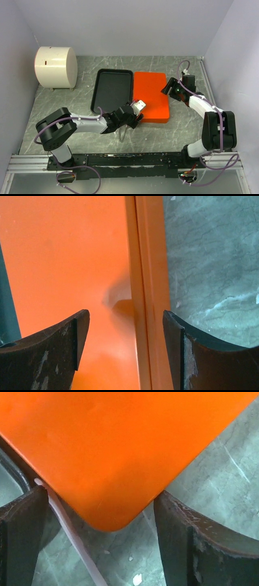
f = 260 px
Q: Does the end effector need a leftward or rightward shift to align with the thin white strip at column 67, row 531?
A: left
Q: Depth reading at the thin white strip at column 67, row 531? Round it.
A: about 18 cm
